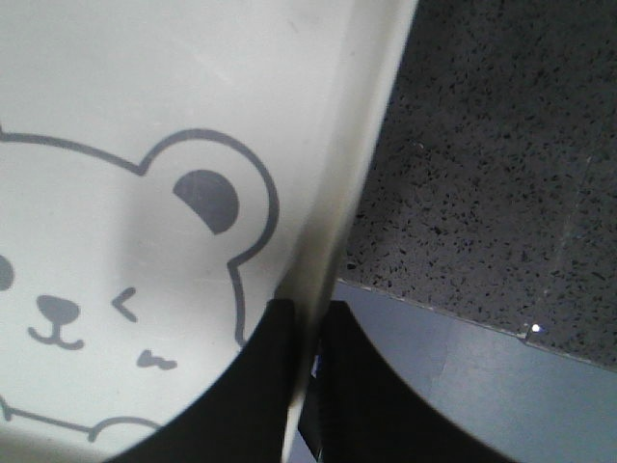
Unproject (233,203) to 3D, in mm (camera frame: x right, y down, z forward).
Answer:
(-20, -4, 126)

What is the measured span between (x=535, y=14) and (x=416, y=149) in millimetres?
73

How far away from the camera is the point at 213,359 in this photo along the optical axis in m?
0.136

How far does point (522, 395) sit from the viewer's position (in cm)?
107.1

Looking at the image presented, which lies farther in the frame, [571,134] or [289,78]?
[571,134]

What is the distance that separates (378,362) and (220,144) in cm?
6.8

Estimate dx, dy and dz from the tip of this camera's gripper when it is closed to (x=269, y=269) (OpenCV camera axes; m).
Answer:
(-0.011, -0.016, 0.009)

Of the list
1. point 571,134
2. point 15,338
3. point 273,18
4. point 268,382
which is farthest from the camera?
point 571,134

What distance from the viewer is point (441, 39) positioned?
20.6 centimetres

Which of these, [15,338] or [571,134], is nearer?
[15,338]

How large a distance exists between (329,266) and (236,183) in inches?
1.28

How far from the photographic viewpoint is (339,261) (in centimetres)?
13.0

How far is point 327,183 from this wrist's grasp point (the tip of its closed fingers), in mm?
39

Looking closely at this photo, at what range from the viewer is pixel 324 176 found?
125 millimetres

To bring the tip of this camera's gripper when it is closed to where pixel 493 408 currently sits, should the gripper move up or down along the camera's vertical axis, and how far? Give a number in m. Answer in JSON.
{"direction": "down", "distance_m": 0.392}

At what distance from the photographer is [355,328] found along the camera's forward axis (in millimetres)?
100

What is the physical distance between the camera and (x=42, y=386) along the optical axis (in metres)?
0.143

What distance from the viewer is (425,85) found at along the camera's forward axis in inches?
8.17

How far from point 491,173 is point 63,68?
0.167 meters

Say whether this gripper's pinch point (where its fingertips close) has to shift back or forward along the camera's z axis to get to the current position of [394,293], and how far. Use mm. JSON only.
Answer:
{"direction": "forward", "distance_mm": 102}

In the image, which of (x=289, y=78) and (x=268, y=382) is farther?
(x=289, y=78)

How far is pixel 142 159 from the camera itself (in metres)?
0.124

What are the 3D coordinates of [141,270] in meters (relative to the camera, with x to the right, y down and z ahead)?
(-0.046, 0.015, 0.132)

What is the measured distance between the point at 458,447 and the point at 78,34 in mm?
121

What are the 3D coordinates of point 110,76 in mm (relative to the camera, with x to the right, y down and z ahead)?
(-50, -35, 121)

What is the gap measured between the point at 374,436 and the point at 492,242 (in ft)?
0.552

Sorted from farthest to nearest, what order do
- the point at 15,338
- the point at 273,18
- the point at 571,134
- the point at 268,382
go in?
the point at 571,134 → the point at 15,338 → the point at 273,18 → the point at 268,382
